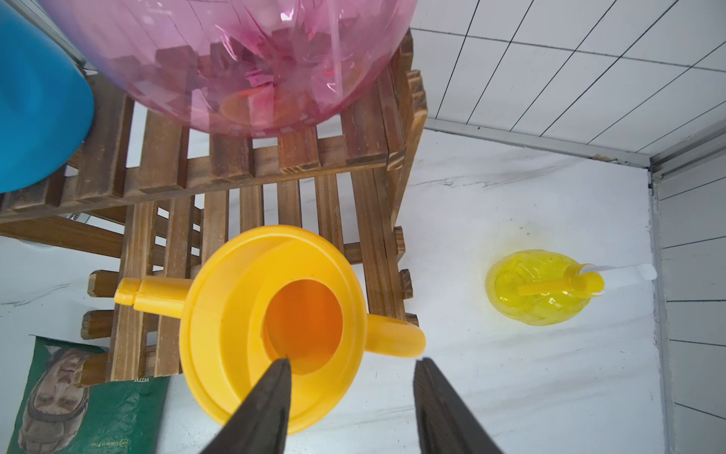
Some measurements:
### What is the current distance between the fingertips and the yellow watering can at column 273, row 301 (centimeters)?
6.1

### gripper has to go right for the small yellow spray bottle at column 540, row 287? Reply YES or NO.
YES

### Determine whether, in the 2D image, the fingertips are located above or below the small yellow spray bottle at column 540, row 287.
below

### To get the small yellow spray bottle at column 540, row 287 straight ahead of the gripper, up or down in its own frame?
down

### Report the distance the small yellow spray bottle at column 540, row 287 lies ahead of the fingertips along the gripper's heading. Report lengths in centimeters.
14.1

